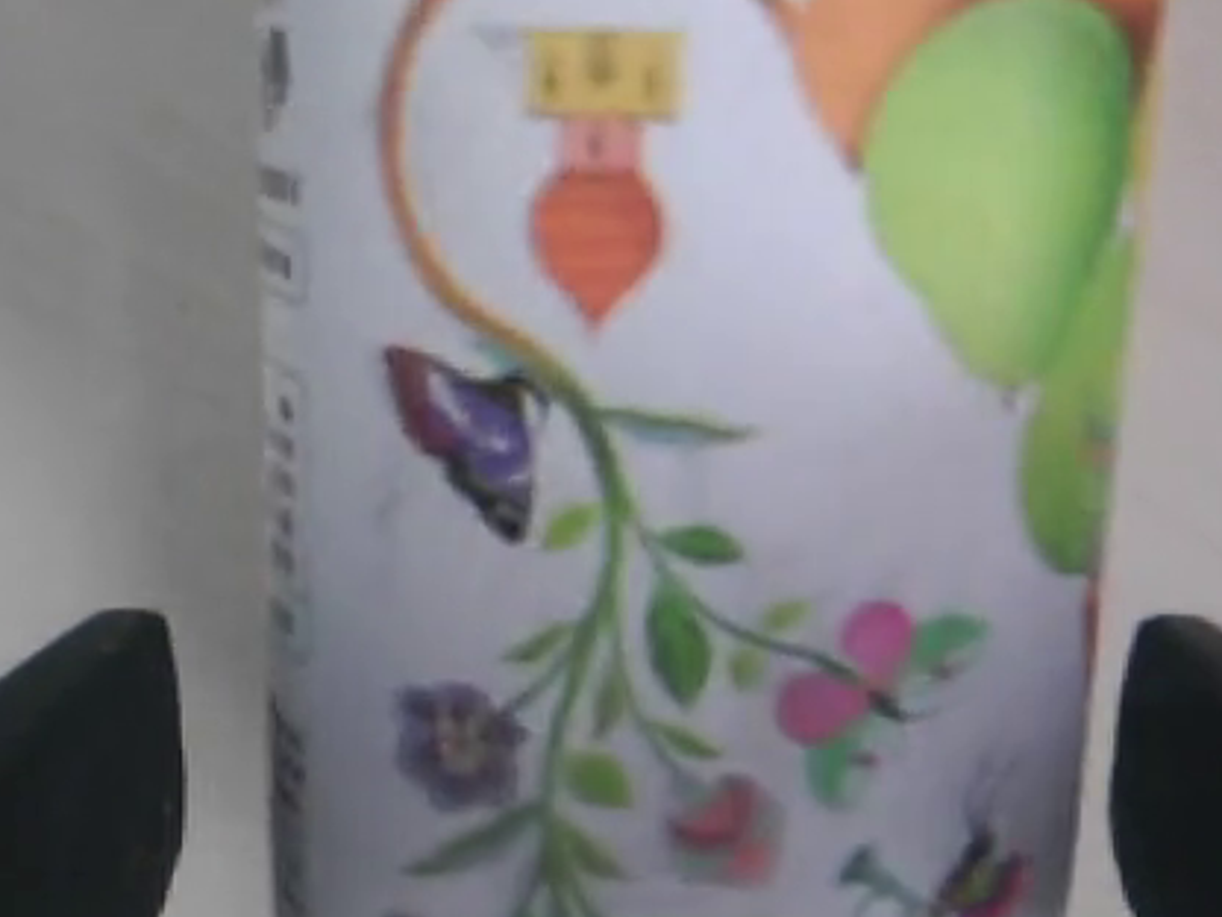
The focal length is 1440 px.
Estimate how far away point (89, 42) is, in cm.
15.3
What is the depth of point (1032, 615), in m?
0.089
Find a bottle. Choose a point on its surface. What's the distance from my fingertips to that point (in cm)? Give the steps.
Where the fingertips would meet: at (666, 722), depth ≈ 12.0 cm
Bottle: at (715, 13), depth ≈ 7.8 cm
Ahead = object depth - fingertip depth = 7.8 - 12.0 = -4.2 cm
Right of the fingertips ≈ 0.2 cm
Down from the fingertips ≈ -5.0 cm
Distance = √(ahead² + right² + down²) = √((-4.2)² + 0.2² + (-5.0)²) = 6.5 cm
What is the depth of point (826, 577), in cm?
8.4
